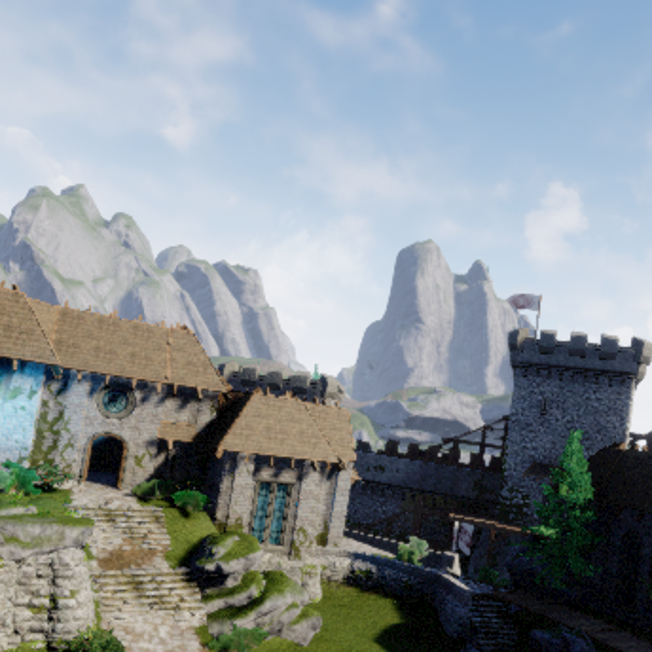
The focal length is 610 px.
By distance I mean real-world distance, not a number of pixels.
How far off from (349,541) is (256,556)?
628 inches

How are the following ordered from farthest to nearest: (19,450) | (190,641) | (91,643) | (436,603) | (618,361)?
(618,361), (436,603), (19,450), (190,641), (91,643)

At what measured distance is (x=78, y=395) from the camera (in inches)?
1250

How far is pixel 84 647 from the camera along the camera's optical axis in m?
19.3

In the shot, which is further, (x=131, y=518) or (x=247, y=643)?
(x=131, y=518)

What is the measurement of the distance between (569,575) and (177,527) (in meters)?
22.0

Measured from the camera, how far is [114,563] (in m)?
25.5

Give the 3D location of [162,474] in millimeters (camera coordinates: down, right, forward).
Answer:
(8371, -8959, 33191)

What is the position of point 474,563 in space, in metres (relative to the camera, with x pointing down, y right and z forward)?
(20.92, 13.06, 50.47)

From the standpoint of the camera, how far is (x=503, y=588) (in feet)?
112

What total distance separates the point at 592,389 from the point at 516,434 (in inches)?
297

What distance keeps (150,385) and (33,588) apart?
14451 mm

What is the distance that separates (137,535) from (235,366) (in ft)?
114

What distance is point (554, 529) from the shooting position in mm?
32083

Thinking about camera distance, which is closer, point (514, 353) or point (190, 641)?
point (190, 641)

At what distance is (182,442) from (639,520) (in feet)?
83.0

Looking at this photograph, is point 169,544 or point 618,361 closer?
point 169,544

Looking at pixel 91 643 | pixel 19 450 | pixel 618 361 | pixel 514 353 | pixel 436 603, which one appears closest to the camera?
pixel 91 643

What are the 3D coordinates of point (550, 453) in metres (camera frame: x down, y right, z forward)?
(11.39, 19.74, 51.29)

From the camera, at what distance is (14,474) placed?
2695cm

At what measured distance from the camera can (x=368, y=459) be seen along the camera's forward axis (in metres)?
58.0

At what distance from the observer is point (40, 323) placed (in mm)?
31743

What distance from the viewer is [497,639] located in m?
27.8
